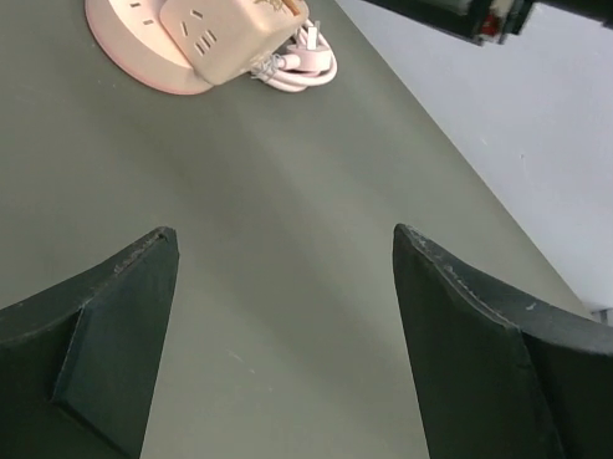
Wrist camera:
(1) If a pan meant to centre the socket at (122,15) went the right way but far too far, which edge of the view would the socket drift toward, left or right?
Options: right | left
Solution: right
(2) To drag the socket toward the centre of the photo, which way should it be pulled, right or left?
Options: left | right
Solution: right
